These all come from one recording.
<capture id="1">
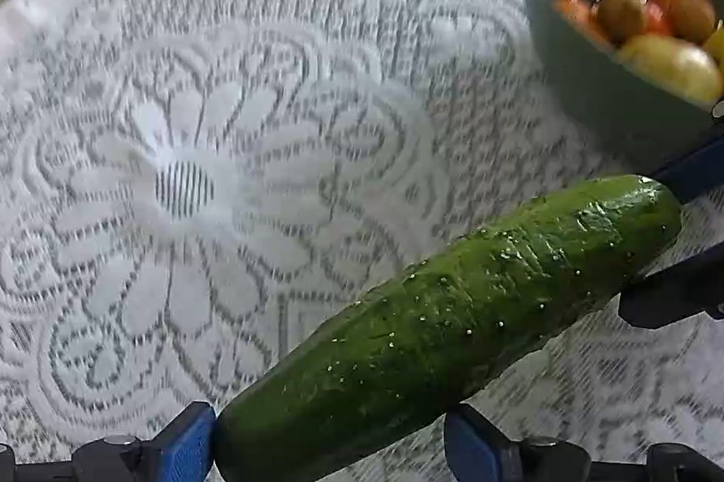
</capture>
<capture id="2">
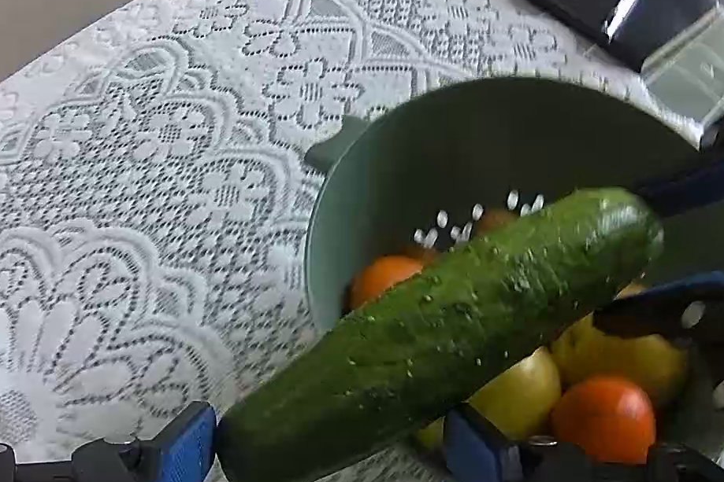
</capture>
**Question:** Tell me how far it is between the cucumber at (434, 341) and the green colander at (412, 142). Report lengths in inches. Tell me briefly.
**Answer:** It's about 5.9 inches.

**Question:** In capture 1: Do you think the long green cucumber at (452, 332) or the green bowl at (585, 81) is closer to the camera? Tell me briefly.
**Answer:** The long green cucumber.

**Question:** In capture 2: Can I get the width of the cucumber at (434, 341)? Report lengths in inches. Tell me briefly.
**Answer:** Just about 1.3 inches.

